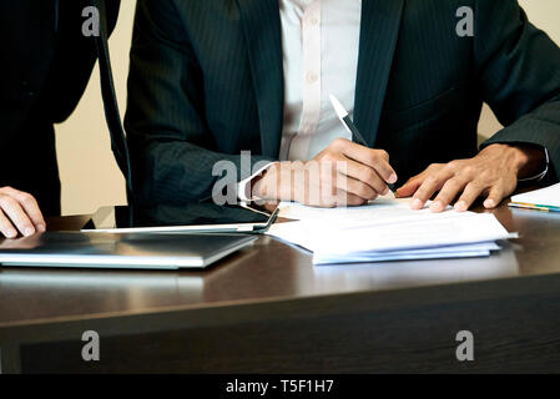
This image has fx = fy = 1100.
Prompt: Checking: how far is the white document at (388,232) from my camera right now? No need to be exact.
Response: 114 cm

